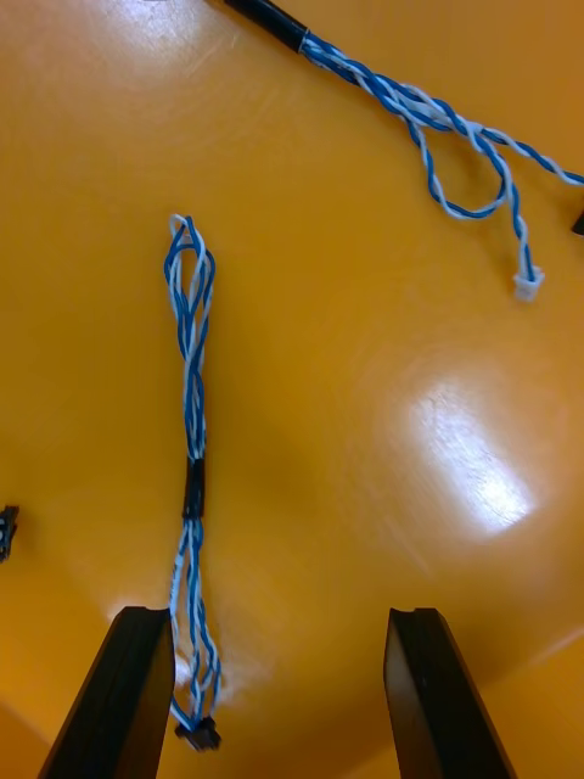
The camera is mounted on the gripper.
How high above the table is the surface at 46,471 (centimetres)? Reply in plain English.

It's 0.0 centimeters up.

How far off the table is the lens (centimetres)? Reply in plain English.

The camera is at 12.3 centimeters.

